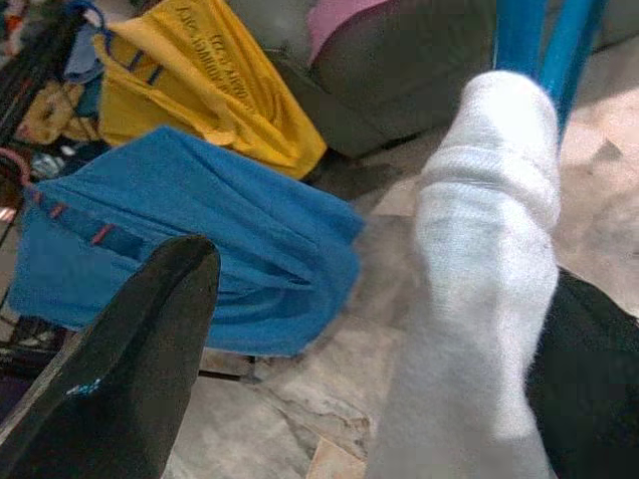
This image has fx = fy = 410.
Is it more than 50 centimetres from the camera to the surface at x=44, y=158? yes
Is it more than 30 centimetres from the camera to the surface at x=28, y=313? yes
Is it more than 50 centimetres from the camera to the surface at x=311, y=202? yes
